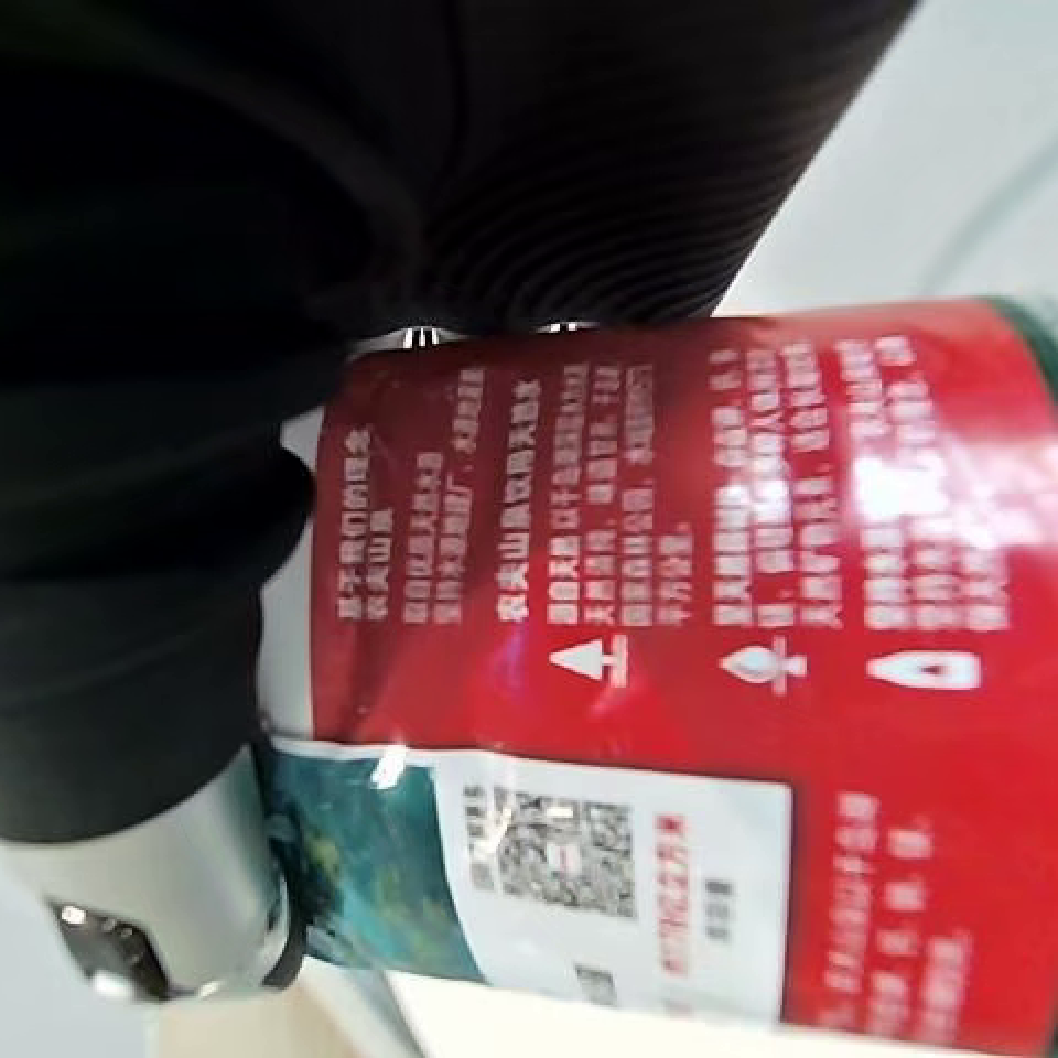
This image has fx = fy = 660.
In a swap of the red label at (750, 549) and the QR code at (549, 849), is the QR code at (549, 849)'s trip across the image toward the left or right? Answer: right
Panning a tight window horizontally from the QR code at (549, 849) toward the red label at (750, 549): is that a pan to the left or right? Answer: right
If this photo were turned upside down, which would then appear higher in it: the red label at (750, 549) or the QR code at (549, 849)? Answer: the QR code
